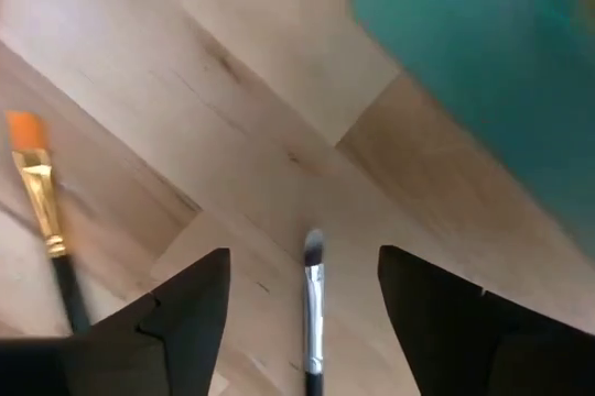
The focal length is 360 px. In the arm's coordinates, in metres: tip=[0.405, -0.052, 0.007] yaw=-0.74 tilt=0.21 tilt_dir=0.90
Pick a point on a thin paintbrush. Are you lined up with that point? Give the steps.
Thin paintbrush: pixel (311, 297)
Going straight down, the gripper lands at: (308, 246)
Offset right in the picture ≈ 0.001 m
Offset up in the picture ≈ -0.019 m
Picture right, in the arm's axes = (cos(yaw), sin(yaw)) = (cos(-0.74), sin(-0.74)) = (0.738, -0.674)
Picture up, in the arm's axes = (-sin(yaw), cos(yaw)) = (0.674, 0.738)
Move = offset right · picture right + offset up · picture up = 0.001 · (0.738, -0.674) + (-0.019) · (0.674, 0.738) = (-0.012, -0.015) m
New position = tip + move = (0.405, -0.052) + (-0.012, -0.015) = (0.393, -0.067) m
Length of the move = √((-0.012)² + (-0.015)²) = 0.019 m
Lined up (within 0.02 m)? 0.019 < 0.02, so yes
